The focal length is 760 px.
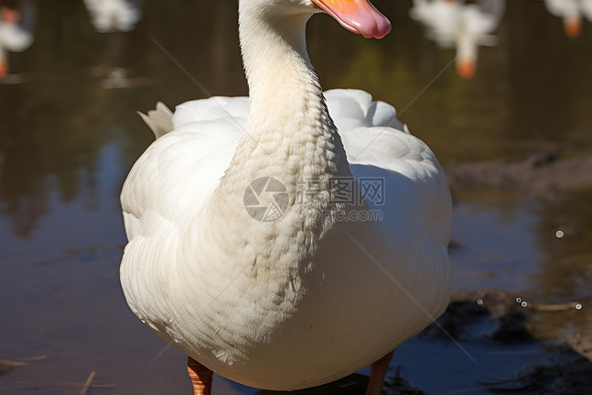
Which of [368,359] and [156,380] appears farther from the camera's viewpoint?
[156,380]

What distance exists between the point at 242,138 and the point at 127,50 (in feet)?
23.8

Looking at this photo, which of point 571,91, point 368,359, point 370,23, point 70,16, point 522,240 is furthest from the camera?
point 70,16

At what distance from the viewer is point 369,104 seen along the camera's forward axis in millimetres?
3729

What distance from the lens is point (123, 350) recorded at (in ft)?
12.4

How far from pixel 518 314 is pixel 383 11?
28.1ft

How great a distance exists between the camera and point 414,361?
12.3 ft

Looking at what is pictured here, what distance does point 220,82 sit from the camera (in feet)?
26.4

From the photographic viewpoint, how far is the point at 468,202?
528 cm

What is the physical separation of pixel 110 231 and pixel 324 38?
19.4 feet

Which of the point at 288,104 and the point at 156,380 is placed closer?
the point at 288,104

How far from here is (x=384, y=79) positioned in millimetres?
8312

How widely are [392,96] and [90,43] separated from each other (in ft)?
13.6

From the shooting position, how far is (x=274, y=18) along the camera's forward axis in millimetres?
2473

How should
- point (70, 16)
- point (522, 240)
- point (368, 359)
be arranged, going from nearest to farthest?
point (368, 359) < point (522, 240) < point (70, 16)

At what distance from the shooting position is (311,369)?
264cm

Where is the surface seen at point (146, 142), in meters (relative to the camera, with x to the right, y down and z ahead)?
(-1.24, -0.46, 6.35)

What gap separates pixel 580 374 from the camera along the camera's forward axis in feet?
11.4

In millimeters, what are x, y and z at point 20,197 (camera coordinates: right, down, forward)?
(-1936, 0, 5399)

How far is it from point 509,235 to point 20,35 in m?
7.48

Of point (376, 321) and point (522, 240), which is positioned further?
point (522, 240)

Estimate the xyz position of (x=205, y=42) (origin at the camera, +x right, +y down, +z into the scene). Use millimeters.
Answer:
(-1163, -1988, 9819)

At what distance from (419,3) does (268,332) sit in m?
11.2
